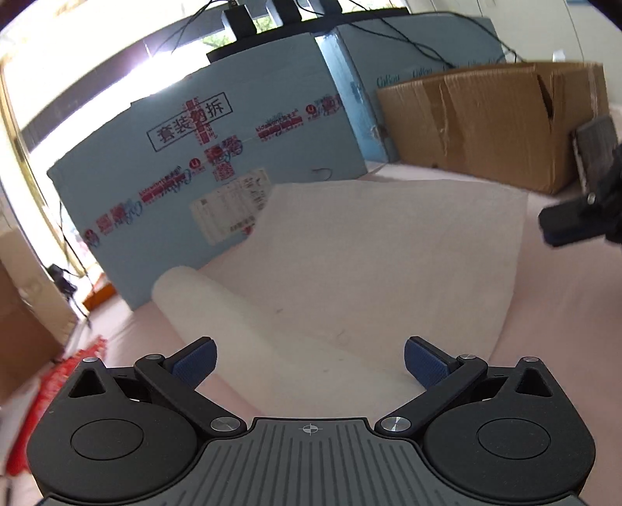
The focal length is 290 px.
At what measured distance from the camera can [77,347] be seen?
1.305 feet

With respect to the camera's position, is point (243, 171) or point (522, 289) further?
point (243, 171)

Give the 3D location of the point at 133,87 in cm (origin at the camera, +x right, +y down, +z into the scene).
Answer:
(-182.1, -184.2, 210.2)

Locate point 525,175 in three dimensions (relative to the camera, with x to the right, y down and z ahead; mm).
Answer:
(239, -104, 248)

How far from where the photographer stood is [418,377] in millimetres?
120

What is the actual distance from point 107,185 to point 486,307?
468 mm

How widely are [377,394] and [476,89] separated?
0.32 m

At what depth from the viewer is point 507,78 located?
19.0 centimetres

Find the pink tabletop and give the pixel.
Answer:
(563, 311)

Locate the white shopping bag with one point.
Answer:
[388,253]

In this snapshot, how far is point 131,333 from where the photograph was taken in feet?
1.15

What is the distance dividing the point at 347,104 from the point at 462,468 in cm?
58.1

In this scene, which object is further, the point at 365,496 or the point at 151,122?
the point at 151,122

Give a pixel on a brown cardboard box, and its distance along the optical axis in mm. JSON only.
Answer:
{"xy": [485, 120], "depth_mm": 255}

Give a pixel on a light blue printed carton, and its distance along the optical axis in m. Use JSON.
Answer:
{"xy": [218, 155], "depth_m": 0.387}

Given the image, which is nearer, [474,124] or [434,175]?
[474,124]

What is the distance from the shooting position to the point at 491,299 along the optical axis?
0.17m

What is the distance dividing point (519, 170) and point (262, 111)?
36.0 cm

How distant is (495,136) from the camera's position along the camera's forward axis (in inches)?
10.10

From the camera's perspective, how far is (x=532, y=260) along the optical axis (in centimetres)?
18.3

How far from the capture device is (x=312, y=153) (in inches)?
17.32
